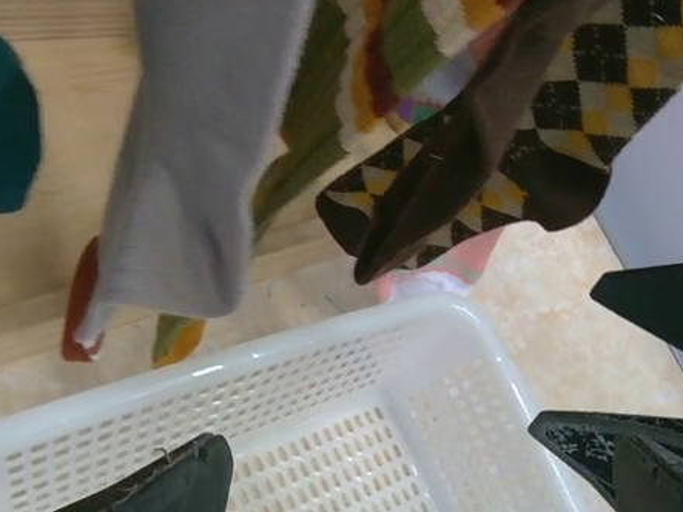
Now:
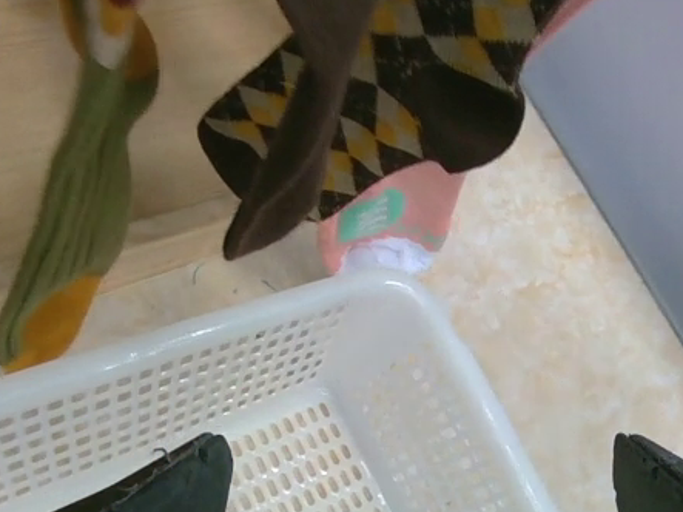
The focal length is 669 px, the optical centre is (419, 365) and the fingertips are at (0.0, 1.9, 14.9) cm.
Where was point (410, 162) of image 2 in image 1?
[509, 222]
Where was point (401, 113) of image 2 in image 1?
[509, 185]
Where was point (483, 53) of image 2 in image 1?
[586, 142]
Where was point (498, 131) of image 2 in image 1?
[586, 199]
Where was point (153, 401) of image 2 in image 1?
[238, 403]
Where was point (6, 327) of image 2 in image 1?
[158, 334]
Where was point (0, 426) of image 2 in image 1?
[124, 419]
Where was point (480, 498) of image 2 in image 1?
[517, 494]
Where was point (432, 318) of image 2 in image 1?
[484, 337]
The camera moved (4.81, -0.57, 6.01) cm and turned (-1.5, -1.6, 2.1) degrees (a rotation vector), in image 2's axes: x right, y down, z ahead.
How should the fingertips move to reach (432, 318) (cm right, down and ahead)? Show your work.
Same point in image 1: (484, 337)
Lens distortion: small
Without the rotation = (484, 337) rotated by (1.5, 1.6, -2.1) degrees = (502, 317)
Shift in x = 502 - 432 = 70 px
Pixels from centre = 502 - 419 = 83 px
Depth = (focal length * move right - pixels from centre * move ahead) / shift = (669 * 4.81 - 83 * 6.01) / 70 = (3217.89 - 498.83) / 70 = 2719.06 / 70 = 38.8 cm
Right of the camera = (x - centre x) * depth / focal length = (432 - 419) * 38.8 / 669 = 0.8 cm
Down from the camera = (y - centre y) * depth / focal length = (318 - 365) * 38.8 / 669 = -2.7 cm
Offset = (right, down, depth) - fingertips = (0.8, -2.7, 38.8) - (0.0, 1.9, 14.9) = (0.8, -4.6, 23.9) cm
Would closing now pinch that exact spot? no
